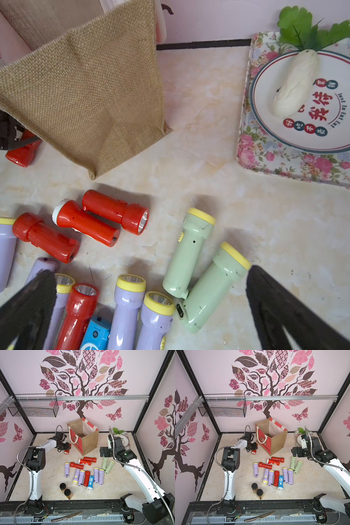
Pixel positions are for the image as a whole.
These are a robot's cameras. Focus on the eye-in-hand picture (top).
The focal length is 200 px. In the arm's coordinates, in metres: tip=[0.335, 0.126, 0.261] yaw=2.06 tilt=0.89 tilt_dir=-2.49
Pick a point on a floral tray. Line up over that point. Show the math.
Floral tray: pixel (311, 174)
Spot straight below the gripper: (180, 266)
Gap right in the image ≈ 0.225 m
Gap up in the image ≈ 0.133 m
Image right, in the arm's axes = (cos(yaw), sin(yaw)) = (cos(2.06), sin(2.06)) = (-0.470, 0.883)
Image up, in the arm's axes = (-sin(yaw), cos(yaw)) = (-0.883, -0.470)
Move = gap right × image right + gap up × image up = 0.225 × (-0.470, 0.883) + 0.133 × (-0.883, -0.470) = (-0.223, 0.136) m
Target = tip + move = (0.335, 0.126) + (-0.223, 0.136) = (0.112, 0.262) m
Distance to move = √((-0.223)² + 0.136²) = 0.261 m
Lined up before moving (within 0.02 m)? 0.261 ≥ 0.02, so no
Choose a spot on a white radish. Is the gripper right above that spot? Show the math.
White radish: pixel (296, 88)
Spot straight below the gripper: (180, 266)
Gap right in the image ≈ 0.208 m
Gap up in the image ≈ 0.254 m
Image right, in the arm's axes = (cos(yaw), sin(yaw)) = (cos(2.06), sin(2.06)) = (-0.470, 0.883)
Image up, in the arm's axes = (-sin(yaw), cos(yaw)) = (-0.883, -0.470)
Move = gap right × image right + gap up × image up = 0.208 × (-0.470, 0.883) + 0.254 × (-0.883, -0.470) = (-0.322, 0.064) m
Target = tip + move = (0.335, 0.126) + (-0.322, 0.064) = (0.013, 0.190) m
Distance to move = √((-0.322)² + 0.064²) = 0.328 m
Lined up (within 0.02 m)? 0.328 ≥ 0.02, so no
